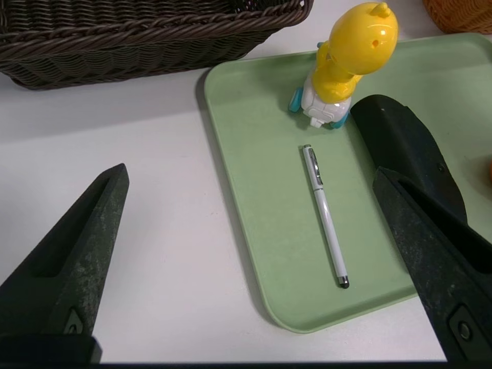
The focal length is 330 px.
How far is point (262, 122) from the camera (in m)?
0.336
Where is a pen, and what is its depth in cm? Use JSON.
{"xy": [325, 215], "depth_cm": 30.9}
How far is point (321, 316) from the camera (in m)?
0.284
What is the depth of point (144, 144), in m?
0.312
